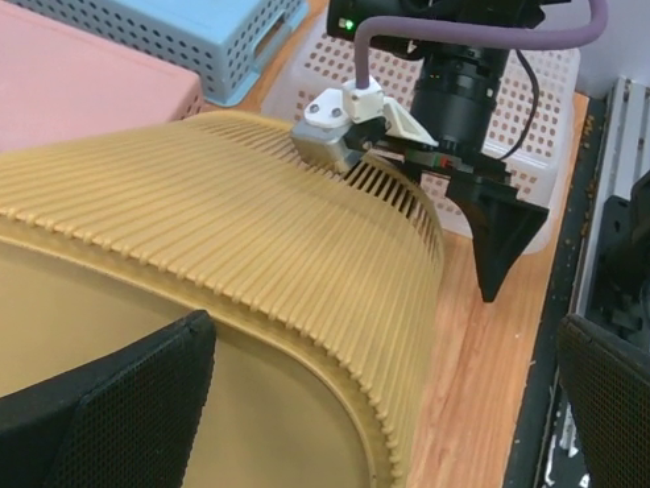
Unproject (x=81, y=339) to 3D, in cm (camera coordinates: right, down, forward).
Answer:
(-6.9, 2.7, 17.0)

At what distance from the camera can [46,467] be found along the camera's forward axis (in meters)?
0.081

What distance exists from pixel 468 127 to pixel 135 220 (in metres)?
0.252

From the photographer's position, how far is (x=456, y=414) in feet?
1.658

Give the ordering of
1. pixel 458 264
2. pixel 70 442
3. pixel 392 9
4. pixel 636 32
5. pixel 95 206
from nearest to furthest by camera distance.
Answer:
pixel 70 442, pixel 95 206, pixel 392 9, pixel 458 264, pixel 636 32

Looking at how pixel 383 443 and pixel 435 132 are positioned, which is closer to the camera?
pixel 383 443

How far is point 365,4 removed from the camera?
362 mm

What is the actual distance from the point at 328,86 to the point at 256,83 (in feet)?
0.517

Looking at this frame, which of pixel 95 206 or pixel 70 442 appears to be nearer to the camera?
pixel 70 442

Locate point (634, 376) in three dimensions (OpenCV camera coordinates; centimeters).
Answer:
(5.6, 2.4, 9.8)

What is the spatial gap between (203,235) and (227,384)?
0.051 metres

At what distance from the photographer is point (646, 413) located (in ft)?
0.304

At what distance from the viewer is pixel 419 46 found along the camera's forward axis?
379mm

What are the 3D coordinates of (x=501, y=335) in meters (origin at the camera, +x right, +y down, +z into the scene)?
(0.175, 0.090, 0.546)

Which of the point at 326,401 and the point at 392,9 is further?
the point at 392,9

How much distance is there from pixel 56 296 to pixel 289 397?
72mm

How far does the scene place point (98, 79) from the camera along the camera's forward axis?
545 millimetres

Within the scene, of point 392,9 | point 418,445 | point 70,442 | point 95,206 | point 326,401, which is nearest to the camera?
point 70,442

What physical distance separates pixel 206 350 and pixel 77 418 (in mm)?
57

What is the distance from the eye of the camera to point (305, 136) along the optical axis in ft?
1.076

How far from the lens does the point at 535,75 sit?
575mm

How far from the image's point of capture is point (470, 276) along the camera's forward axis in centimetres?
57.4

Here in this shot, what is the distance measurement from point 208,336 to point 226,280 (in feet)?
0.066
